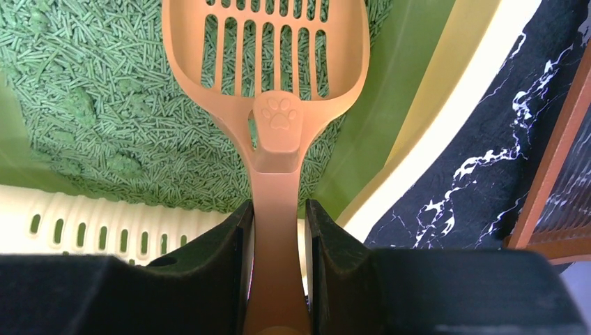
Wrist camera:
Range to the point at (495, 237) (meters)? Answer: 0.354 meters
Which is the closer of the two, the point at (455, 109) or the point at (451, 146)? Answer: The point at (455, 109)
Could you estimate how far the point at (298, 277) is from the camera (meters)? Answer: 0.119 meters
